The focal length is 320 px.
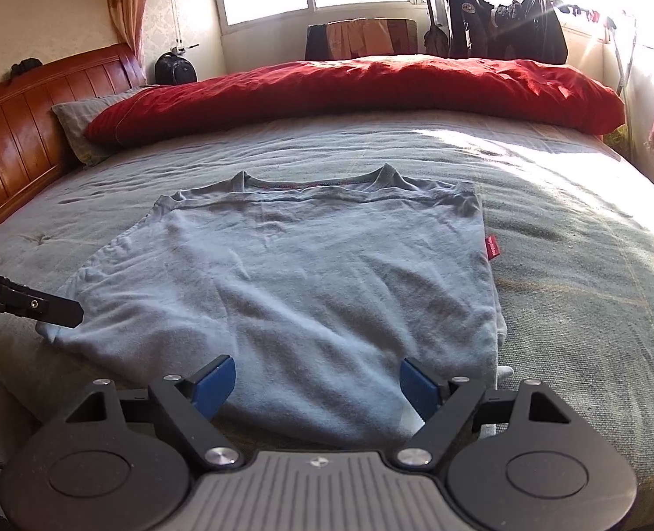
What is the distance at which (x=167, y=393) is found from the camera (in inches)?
2.98

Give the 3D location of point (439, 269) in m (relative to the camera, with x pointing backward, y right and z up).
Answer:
(-0.198, 0.072, -0.002)

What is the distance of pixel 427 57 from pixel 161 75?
5.344 feet

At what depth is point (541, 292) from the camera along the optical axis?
0.19m

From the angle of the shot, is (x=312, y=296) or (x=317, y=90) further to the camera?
(x=317, y=90)

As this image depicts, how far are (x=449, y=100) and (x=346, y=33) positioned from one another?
4.199 ft

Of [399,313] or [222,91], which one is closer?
[399,313]

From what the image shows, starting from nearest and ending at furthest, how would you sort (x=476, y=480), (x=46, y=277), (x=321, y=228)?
(x=476, y=480) → (x=321, y=228) → (x=46, y=277)

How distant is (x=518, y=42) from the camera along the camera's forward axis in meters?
1.12

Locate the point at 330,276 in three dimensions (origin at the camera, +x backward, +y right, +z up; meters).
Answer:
(-0.210, 0.002, -0.007)

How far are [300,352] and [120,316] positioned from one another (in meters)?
0.15

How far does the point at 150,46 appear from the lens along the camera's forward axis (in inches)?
59.12

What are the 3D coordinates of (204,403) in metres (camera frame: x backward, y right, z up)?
(-0.093, -0.040, -0.045)

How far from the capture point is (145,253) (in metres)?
0.29

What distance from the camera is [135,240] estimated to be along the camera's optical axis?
0.31m

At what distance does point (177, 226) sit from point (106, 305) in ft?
0.40

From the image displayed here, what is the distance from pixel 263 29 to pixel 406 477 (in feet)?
9.24

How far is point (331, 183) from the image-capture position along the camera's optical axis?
1.134 ft

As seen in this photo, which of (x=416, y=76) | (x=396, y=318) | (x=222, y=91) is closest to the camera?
(x=396, y=318)

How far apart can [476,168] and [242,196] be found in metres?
0.29

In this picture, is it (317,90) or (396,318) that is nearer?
(396,318)

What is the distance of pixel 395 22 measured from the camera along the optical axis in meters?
1.41

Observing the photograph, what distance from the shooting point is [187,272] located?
0.25m
